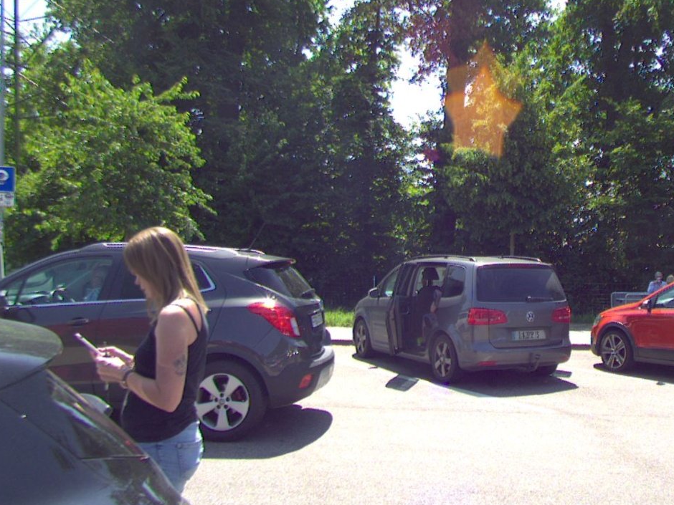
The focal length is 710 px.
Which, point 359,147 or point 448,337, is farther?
point 359,147

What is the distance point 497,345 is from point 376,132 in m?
18.6

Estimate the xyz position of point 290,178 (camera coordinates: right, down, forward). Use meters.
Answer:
(-1.71, -2.73, 27.71)

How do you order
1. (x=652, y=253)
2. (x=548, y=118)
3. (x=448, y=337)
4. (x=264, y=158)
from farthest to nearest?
(x=264, y=158) > (x=652, y=253) > (x=548, y=118) > (x=448, y=337)

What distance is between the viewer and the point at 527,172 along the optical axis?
681 inches

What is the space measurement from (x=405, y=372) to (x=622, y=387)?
2.90 metres

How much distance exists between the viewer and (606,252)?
24463mm

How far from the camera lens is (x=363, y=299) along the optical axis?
1170 centimetres

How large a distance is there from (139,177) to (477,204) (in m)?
8.69

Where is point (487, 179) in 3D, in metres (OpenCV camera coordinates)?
(3.85, -1.79, 17.83)

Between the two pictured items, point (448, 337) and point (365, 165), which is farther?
point (365, 165)

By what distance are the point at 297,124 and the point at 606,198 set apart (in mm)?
13401

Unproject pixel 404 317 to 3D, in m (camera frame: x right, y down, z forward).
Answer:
(0.90, 0.84, 9.49)

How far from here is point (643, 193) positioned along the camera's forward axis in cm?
2352

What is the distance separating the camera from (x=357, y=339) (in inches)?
466

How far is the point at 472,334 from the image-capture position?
28.2 feet

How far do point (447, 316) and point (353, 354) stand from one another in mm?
3004

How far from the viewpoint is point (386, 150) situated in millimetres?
30785

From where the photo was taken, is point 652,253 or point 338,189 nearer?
point 652,253

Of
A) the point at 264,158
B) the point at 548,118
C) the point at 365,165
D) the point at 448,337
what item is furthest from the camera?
the point at 365,165

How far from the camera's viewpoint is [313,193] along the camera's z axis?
2675 cm

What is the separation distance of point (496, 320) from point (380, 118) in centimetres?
1894

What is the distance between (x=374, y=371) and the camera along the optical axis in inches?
393
